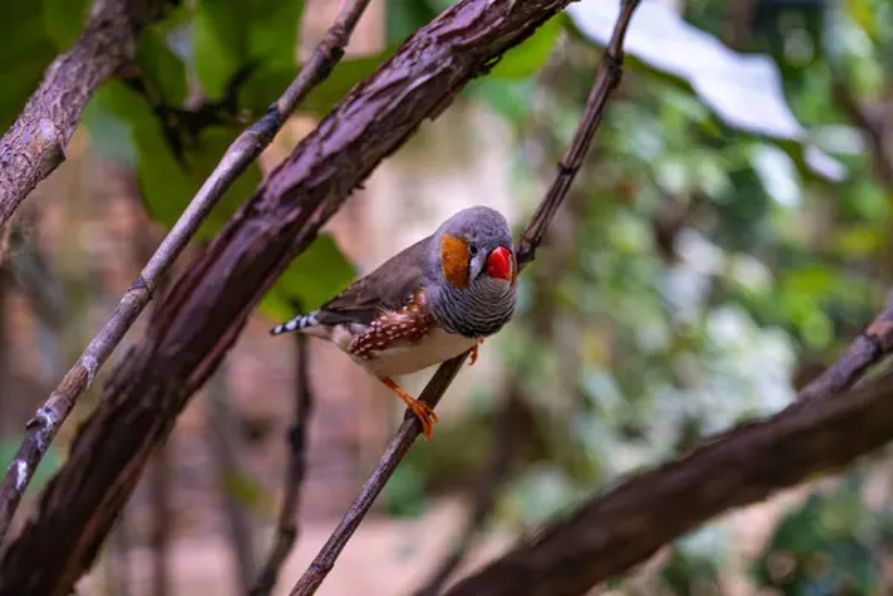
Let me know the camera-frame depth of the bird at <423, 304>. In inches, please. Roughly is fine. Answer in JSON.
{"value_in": 17}

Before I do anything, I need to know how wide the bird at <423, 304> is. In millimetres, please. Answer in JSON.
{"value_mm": 42}

